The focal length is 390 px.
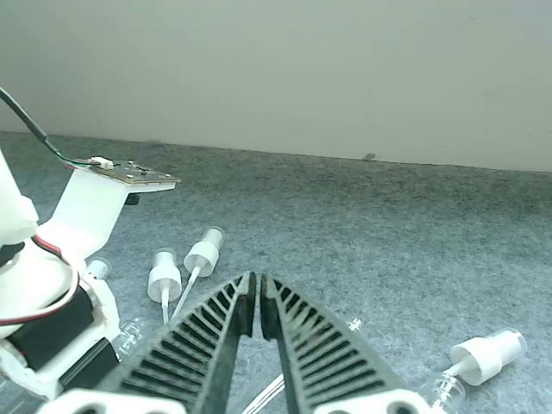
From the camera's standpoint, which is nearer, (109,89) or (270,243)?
(270,243)

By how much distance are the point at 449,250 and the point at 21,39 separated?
0.522 m

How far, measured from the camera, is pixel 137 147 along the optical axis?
48.5 cm

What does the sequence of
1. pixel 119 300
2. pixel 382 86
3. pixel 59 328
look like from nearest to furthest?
pixel 59 328
pixel 119 300
pixel 382 86

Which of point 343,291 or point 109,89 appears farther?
point 109,89

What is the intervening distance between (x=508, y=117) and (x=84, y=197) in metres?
0.405

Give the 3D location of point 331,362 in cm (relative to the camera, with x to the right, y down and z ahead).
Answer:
(1.0, 3.5, 8.7)

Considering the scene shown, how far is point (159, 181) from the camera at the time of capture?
0.203 metres

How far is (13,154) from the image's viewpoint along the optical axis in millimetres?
470

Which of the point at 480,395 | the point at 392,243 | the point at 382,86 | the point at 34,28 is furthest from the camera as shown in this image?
the point at 34,28

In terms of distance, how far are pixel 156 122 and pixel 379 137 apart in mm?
272

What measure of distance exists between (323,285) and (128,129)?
0.347 meters

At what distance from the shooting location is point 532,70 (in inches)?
14.86

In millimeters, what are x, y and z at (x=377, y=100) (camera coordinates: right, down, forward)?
(99, -116, 421)

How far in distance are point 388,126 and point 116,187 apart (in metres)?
0.328

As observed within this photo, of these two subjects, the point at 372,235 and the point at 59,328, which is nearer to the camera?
the point at 59,328

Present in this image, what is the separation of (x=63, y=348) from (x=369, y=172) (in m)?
0.340

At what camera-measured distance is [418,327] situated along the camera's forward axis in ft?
0.851

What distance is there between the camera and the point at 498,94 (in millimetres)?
395

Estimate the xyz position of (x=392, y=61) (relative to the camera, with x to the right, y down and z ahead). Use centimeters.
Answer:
(10.9, -14.8, 39.6)

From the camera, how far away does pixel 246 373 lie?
232 millimetres

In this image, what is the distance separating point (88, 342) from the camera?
0.163 metres

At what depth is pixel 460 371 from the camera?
0.747 feet
